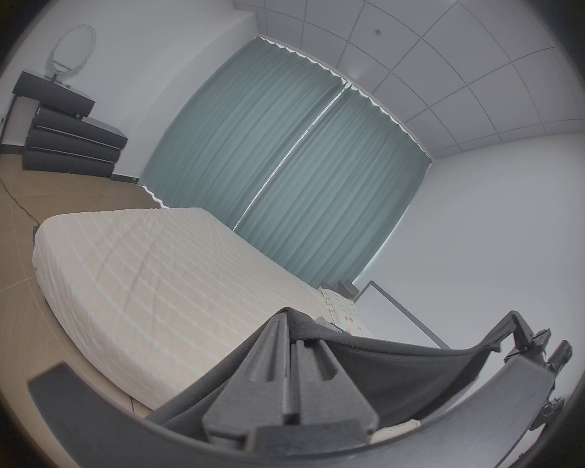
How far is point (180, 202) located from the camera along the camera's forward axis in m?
1.85

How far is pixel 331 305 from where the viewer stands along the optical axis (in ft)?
4.81

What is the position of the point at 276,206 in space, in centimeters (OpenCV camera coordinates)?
(-18.7, -33.4, 193.8)

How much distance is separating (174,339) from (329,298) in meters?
1.47

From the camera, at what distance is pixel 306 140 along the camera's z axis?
182.2 centimetres

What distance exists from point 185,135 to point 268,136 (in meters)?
1.13

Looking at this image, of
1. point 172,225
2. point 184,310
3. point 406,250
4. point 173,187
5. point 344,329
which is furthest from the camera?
point 173,187

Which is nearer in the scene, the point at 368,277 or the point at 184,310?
the point at 184,310

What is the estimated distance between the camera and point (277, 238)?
200.1 cm

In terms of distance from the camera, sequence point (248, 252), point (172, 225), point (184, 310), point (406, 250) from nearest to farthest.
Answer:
point (184, 310), point (172, 225), point (248, 252), point (406, 250)

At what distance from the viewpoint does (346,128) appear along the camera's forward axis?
1819 mm

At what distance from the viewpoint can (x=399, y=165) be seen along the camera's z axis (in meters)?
1.93

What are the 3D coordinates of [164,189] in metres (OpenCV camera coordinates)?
(-1.729, -0.602, 1.806)

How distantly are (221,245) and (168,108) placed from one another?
2.01 m

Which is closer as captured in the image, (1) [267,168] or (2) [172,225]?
(2) [172,225]

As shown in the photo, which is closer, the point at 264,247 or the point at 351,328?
the point at 351,328

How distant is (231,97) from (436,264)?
2.95 meters

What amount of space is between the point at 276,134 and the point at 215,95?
1065 millimetres

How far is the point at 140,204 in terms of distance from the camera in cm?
145.2

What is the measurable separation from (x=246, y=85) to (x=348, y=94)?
1375mm

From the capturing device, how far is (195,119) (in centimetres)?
167.7

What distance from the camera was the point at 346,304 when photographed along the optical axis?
161.1 centimetres

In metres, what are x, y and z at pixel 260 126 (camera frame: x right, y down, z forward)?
(-0.383, -1.314, 1.763)
